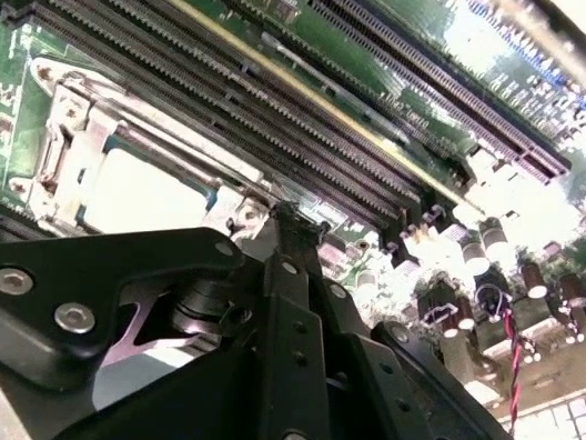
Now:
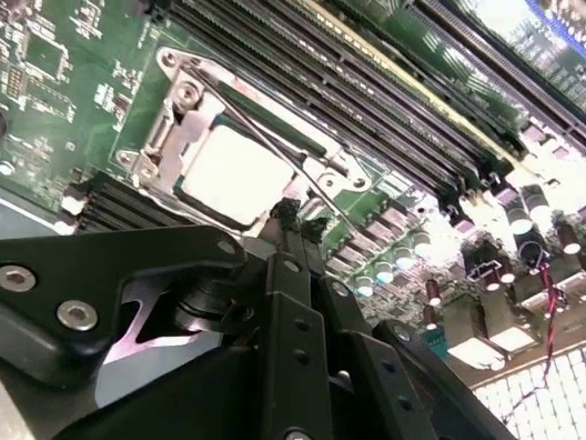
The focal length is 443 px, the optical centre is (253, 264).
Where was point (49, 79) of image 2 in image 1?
out of view
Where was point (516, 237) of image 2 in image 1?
[473, 277]
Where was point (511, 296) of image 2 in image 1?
[473, 342]
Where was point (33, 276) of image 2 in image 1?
on the gripper
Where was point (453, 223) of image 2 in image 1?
[395, 264]
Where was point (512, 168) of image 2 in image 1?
[459, 200]
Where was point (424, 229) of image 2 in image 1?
[369, 267]
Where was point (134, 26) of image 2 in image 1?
[1, 32]
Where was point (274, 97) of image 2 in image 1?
[175, 115]
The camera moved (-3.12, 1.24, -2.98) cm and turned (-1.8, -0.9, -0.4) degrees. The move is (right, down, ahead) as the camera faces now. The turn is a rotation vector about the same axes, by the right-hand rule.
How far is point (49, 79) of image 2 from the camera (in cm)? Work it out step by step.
Same point in image 1: out of view, so can't triangulate
Depth by eye ~ 18.6 cm
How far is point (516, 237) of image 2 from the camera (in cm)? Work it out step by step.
Same point in image 1: (473, 277)
Lens distortion: small
Without the rotation = (473, 277) rotated by (1.8, 0.9, 0.4) degrees = (482, 265)
Parallax in x = 482 - 516 = -34 px
Pixels from centre = 482 - 253 = 229 px
Depth = (focal length * move right - pixels from centre * move ahead) / parallax = (443 * (-3.12) - 229 * (-2.98)) / (-34) = (-1382.16 - (-682.42)) / (-34) = -699.74 / (-34) = 20.6 cm
